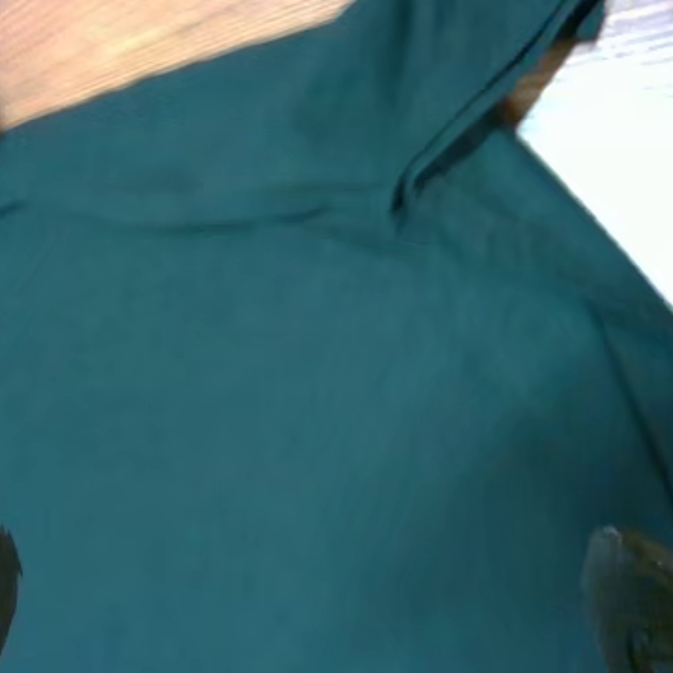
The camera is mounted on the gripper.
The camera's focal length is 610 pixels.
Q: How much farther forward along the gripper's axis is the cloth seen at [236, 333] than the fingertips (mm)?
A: Looks like 209 mm.
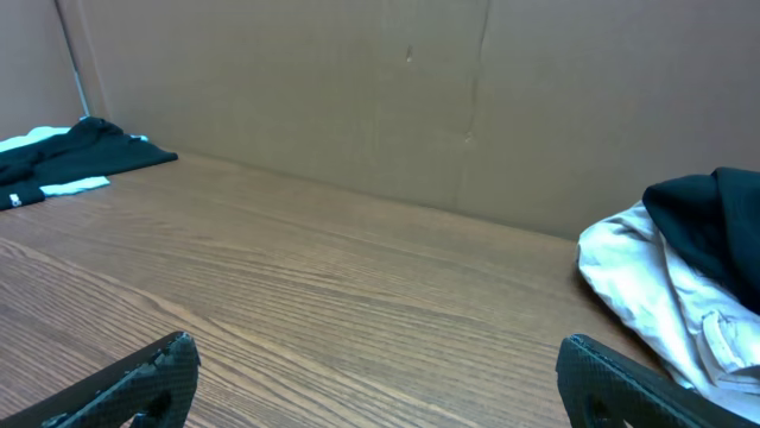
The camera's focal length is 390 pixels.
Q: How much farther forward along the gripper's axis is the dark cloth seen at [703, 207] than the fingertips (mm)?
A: Looks like 263 mm.
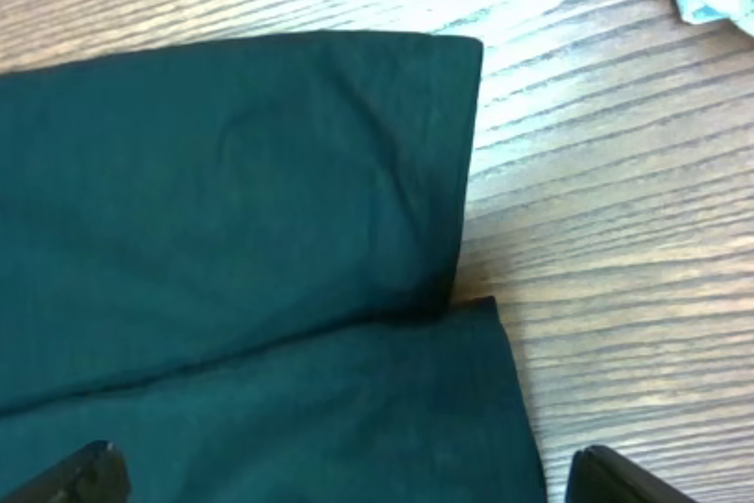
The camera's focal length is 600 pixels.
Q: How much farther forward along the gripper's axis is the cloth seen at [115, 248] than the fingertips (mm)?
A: Looks like 210 mm.
